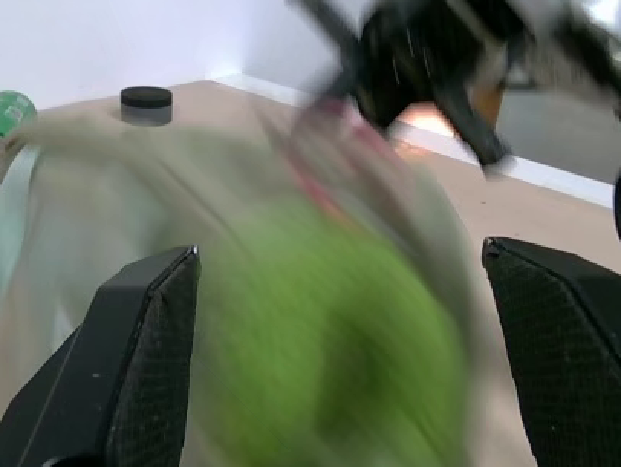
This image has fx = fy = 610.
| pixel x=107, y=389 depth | 6.3 centimetres |
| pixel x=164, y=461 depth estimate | 7.6 centimetres |
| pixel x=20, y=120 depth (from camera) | 57.5 centimetres |
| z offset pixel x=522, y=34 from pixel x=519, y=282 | 16.4 centimetres |
